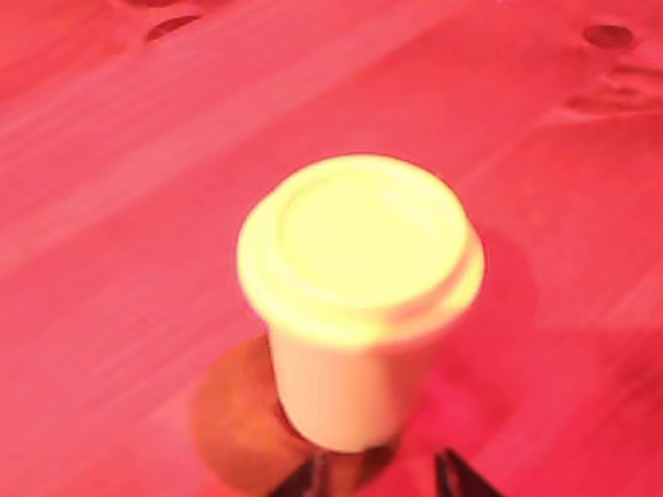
From where this photo was taken, how far away is the tabletop at (4, 239)? Give it in centimetres. 18.2
Where along the depth axis is the capsule at (358, 320), counting from the camera? Give it in centimetres. 11.7
camera distance: the point at (600, 492) less than the point at (585, 111)? (yes/no) yes
